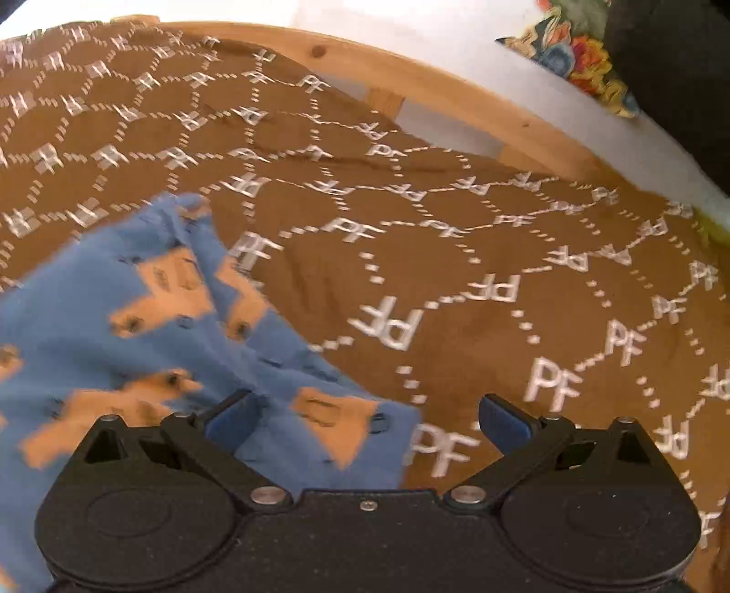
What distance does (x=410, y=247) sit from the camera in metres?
0.218

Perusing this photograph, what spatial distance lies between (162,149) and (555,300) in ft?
1.165

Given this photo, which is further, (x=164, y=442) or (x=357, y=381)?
(x=357, y=381)

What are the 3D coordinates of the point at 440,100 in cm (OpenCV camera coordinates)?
(8.7, -26.6, 35.5)

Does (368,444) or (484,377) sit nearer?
(368,444)

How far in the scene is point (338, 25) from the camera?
36.7cm

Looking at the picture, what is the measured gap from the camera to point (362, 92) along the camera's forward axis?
369mm

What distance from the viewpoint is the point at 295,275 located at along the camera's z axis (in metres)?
0.196

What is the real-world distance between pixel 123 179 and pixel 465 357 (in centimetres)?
30.0

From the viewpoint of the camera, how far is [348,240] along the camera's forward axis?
0.214m

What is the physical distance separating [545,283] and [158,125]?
1.249ft

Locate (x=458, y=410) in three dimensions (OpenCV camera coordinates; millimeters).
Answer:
(45, 48, 164)

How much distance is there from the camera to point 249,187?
239mm

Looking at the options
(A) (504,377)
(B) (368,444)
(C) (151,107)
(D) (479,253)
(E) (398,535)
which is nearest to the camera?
(E) (398,535)

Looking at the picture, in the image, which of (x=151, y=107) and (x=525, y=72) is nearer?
(x=151, y=107)

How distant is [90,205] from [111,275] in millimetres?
132

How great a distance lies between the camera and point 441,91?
13.69 inches

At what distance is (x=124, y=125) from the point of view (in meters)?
0.237

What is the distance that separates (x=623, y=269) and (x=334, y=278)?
0.741 feet

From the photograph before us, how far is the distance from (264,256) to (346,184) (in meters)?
0.122

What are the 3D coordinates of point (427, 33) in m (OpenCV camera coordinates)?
(0.082, -0.396, 0.352)

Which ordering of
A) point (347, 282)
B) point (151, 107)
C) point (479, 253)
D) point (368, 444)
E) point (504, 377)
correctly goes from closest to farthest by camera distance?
1. point (368, 444)
2. point (504, 377)
3. point (347, 282)
4. point (479, 253)
5. point (151, 107)

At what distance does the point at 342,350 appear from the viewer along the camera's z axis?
179 millimetres
